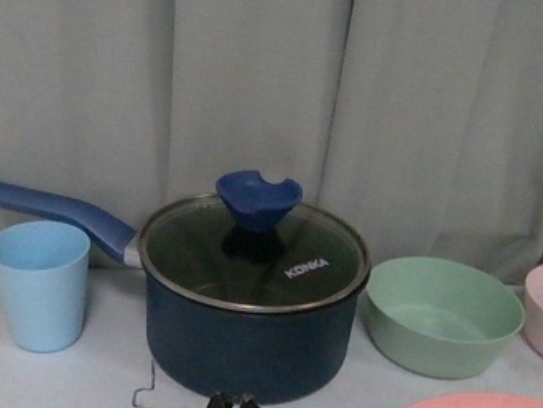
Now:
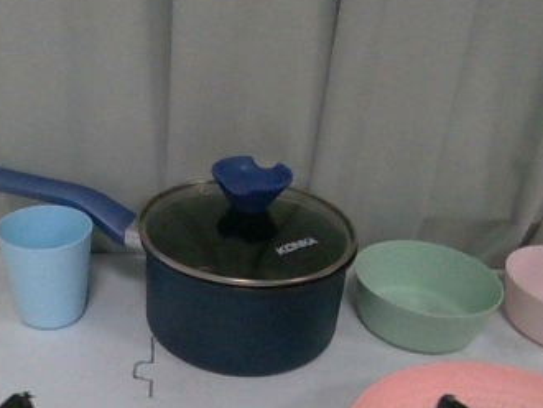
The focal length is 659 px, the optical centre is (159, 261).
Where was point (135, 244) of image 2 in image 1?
[135, 262]
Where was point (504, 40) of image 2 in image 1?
[526, 48]
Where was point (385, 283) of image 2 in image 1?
[398, 303]
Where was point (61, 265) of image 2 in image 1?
[56, 286]
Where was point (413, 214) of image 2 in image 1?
[427, 230]
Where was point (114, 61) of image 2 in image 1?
[113, 70]
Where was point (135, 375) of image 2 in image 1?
[135, 404]
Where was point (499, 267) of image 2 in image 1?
[516, 284]
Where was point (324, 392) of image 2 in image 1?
out of view
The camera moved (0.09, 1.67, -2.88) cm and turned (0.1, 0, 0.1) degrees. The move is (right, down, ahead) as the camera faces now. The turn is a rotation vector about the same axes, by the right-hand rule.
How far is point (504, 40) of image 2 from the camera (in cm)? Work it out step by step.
Same point in image 1: (526, 48)
Lens distortion: small
Corrected for the turn = (526, 48) rotated by (-0.1, 0, -0.1) degrees = (525, 49)
Shift in x = 525 - 504 = 21 px
Pixels from centre = 525 - 159 = 366 px
Depth = (focal length × move right - pixels from centre × move ahead) / shift = (659 × 0.09 - 366 × (-2.88)) / 21 = (59.31 - (-1054.08)) / 21 = 1113.39 / 21 = 53.0 cm
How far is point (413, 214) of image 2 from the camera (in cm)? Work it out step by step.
Same point in image 1: (427, 230)
Lens distortion: small
Corrected for the turn = (427, 230) rotated by (-0.1, 0, -0.1) degrees = (427, 231)
Shift in y = 231 - 214 = 17 px
Pixels from centre = 231 - 261 = -30 px
Depth = (focal length × move down - pixels from centre × move ahead) / shift = (659 × 1.67 - (-30) × (-2.88)) / 17 = (1100.53 - 86.4) / 17 = 1014.13 / 17 = 59.7 cm
